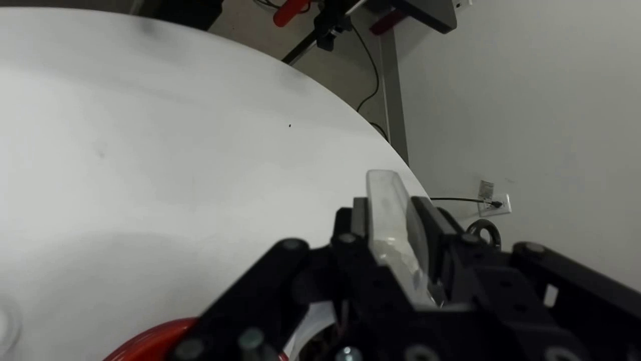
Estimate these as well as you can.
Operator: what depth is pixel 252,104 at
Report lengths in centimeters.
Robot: Estimated at 39.9 cm.
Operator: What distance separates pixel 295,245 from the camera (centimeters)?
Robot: Approximately 11.9 cm.
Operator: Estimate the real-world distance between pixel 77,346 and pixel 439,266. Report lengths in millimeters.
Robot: My estimate is 255 mm.
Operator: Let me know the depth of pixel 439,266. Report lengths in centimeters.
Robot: It's roughly 14.0 cm from the lens.
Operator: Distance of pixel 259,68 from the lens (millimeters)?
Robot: 417 mm from the camera.
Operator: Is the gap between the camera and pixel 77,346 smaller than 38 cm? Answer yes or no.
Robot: yes
